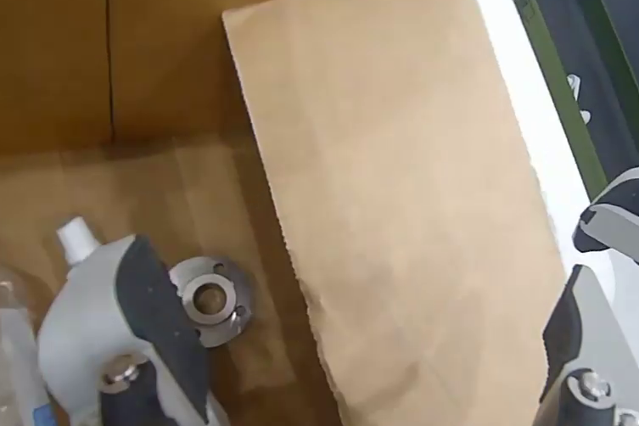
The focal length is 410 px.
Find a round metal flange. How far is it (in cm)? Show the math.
Location: (193, 277)
Opposite edges: (199, 257), (235, 336)
Apparent span = √((235 − 199)² + (336 − 257)²) = 87 px
Actual span ≈ 5.3 cm
Distance from the camera = focal length × actual span ÷ apparent span = 410 × 5.3 ÷ 87 = 25.0 cm
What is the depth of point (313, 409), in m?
0.269
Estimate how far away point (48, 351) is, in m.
0.084
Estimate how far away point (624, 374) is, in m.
0.087
